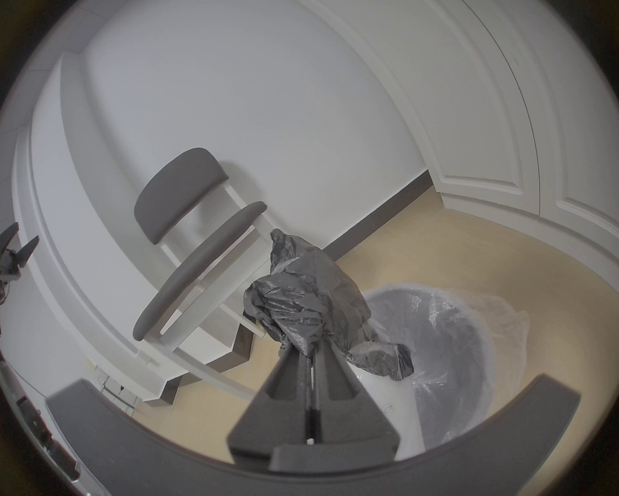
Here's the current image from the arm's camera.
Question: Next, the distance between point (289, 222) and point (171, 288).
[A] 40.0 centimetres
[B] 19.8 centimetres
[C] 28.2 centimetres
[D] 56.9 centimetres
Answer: D

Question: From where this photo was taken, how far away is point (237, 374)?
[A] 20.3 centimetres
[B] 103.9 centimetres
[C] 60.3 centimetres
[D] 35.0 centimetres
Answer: C

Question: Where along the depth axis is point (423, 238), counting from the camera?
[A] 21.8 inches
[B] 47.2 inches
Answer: A

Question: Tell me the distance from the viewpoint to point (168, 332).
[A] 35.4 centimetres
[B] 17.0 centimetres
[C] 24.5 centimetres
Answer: C

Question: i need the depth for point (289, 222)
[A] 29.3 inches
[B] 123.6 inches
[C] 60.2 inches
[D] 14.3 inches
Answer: A

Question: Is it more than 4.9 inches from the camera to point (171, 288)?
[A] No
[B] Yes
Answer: B

